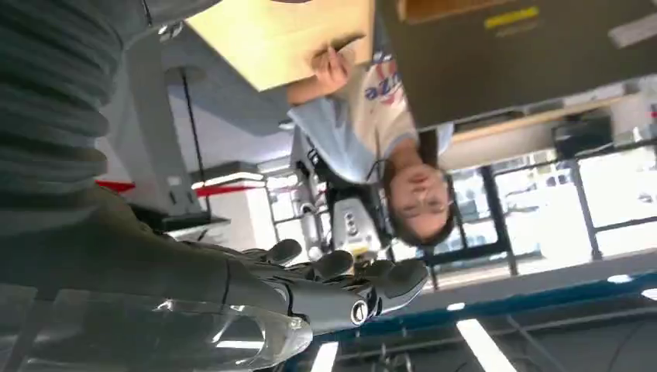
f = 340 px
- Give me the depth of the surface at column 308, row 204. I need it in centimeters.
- Maybe 223.5 cm.
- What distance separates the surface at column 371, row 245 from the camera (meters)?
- The depth is 2.011 m.
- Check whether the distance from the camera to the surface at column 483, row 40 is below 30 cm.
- nope
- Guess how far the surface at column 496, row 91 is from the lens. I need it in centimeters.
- I'd say 43.2 cm.
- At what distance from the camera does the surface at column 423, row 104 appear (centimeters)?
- 44.3 cm.
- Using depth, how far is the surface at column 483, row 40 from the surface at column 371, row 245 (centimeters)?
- Estimated: 164.3 cm.
